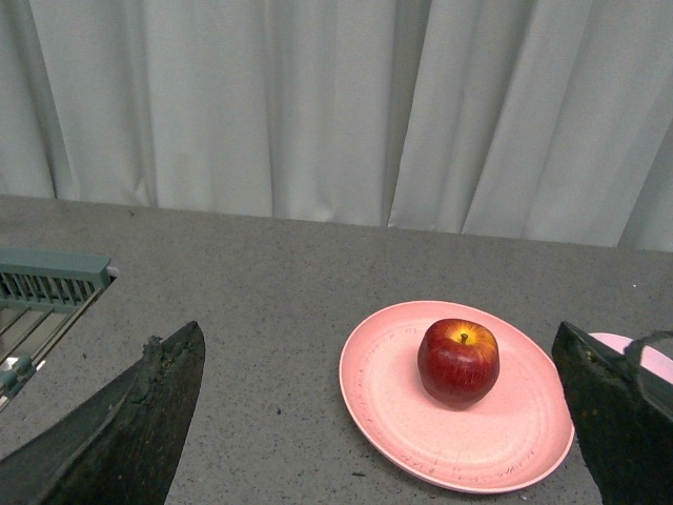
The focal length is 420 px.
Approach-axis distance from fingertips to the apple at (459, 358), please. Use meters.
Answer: 0.204 m.
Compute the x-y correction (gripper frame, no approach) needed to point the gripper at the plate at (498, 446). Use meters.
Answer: Right by 0.140 m and down by 0.274 m.
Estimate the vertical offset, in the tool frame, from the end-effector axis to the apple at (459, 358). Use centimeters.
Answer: Down by 20.0 cm.
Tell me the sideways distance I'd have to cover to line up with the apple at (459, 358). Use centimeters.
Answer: Right by 10.1 cm.
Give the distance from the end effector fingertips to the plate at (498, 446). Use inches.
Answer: 13.8 in.
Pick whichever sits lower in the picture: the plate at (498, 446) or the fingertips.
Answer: The plate at (498, 446).
